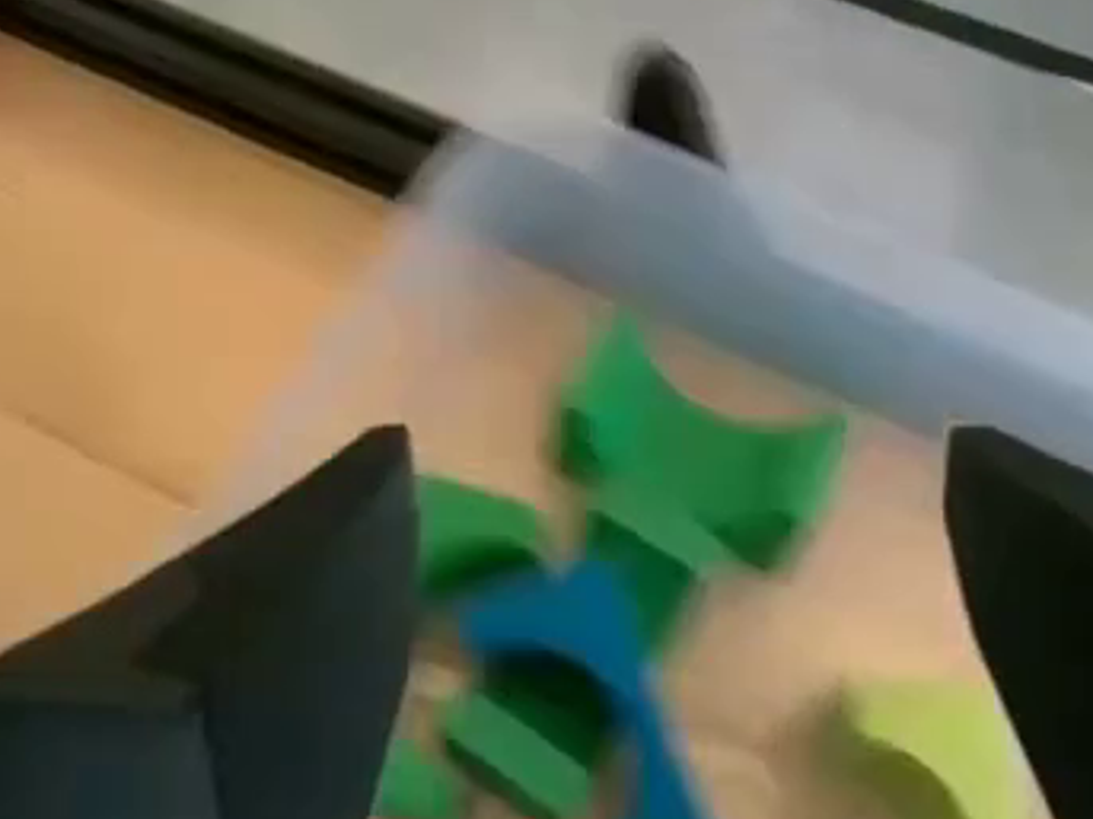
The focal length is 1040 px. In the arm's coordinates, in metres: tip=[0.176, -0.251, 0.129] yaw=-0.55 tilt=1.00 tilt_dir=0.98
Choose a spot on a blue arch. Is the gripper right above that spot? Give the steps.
Blue arch: pixel (584, 664)
Where the gripper would land: (599, 765)
Gap right in the image ≈ -0.004 m
Gap up in the image ≈ 0.014 m
Image right, in the arm's axes = (cos(yaw), sin(yaw)) = (cos(-0.55), sin(-0.55)) = (0.853, -0.523)
Image up, in the arm's axes = (-sin(yaw), cos(yaw)) = (0.523, 0.853)
Move = gap right × image right + gap up × image up = -0.004 × (0.853, -0.523) + 0.014 × (0.523, 0.853) = (0.004, 0.014) m
Target = tip + move = (0.176, -0.251) + (0.004, 0.014) = (0.180, -0.237) m
Distance to move = √(0.004² + 0.014²) = 0.015 m
Lined up (within 0.02 m)? 0.015 < 0.02, so yes
